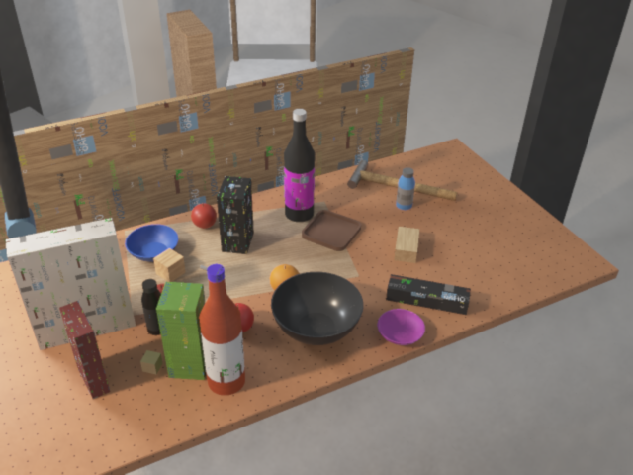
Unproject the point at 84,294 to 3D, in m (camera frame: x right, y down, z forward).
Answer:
(-0.470, 0.115, 1.426)

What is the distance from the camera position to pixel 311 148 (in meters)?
1.713

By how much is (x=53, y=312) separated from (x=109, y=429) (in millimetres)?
273

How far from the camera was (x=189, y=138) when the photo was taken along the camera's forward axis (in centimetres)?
205.7

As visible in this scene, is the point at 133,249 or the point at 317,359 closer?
the point at 317,359

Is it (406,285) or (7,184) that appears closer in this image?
(7,184)

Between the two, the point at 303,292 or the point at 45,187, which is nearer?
the point at 303,292

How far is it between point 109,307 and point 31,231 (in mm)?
235

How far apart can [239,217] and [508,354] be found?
4.790 ft

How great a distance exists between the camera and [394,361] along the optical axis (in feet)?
4.853

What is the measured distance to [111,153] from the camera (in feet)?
6.466

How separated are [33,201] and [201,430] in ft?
3.144

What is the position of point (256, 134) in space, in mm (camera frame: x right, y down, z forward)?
(-183, -317, 2159)

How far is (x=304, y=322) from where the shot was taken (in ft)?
5.064

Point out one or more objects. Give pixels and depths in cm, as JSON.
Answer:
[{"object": "box", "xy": [70, 278], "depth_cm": 139.0}, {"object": "bowl", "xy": [150, 241], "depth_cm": 174.1}]

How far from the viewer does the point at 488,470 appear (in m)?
2.293

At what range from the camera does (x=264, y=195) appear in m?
1.909

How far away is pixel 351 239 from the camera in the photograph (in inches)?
69.40
